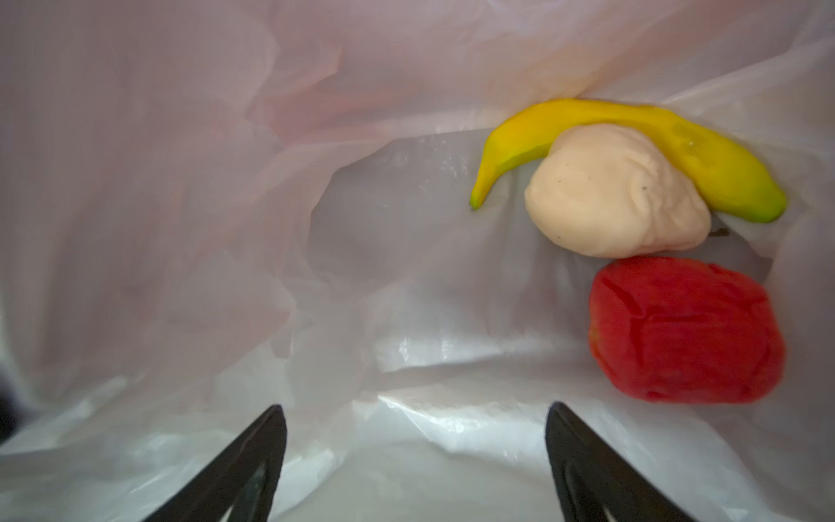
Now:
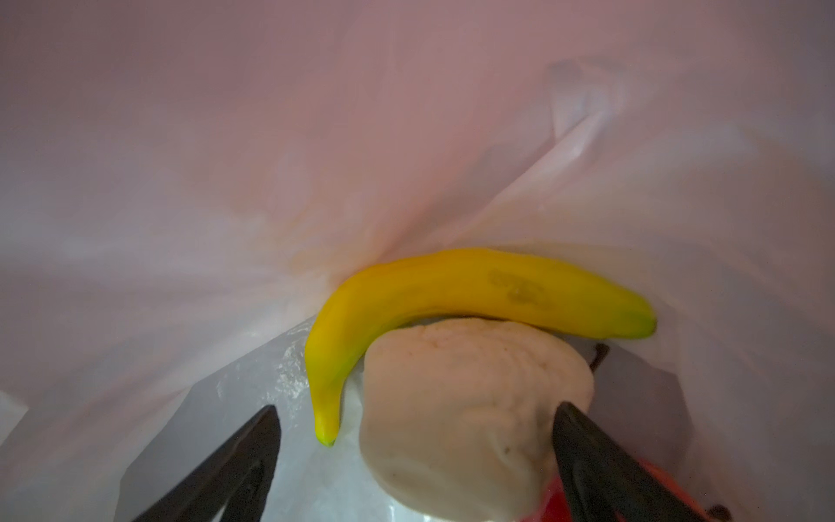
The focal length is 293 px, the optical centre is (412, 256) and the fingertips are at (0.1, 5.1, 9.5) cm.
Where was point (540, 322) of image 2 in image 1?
[696, 176]
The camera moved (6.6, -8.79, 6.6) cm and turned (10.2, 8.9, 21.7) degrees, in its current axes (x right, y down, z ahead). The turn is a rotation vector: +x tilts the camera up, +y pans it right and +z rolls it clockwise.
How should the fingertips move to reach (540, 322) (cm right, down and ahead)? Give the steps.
Match in image 1: (696, 176)
Lens distortion: small
With the camera's turn undone = (696, 176) rotated by (-10.2, -8.9, -21.7) degrees = (577, 160)
Parallax in y = 160 - 322 = -162 px
Pixels from centre = 160 - 256 = -96 px
Depth = (focal length * move down - pixels from centre * move ahead) / parallax = (293 * (-8.79) - (-96) * 6.6) / (-162) = (-2575.47 - (-633.6)) / (-162) = -1941.87 / (-162) = 12.0 cm
Right of the camera ~ 5.3 cm
Down from the camera ~ 2.5 cm
Offset = (right, down, depth) - fingertips = (5.3, 2.5, 12.0) - (0.1, 5.1, 9.5) = (5.2, -2.6, 2.5) cm
Between the fingers? no
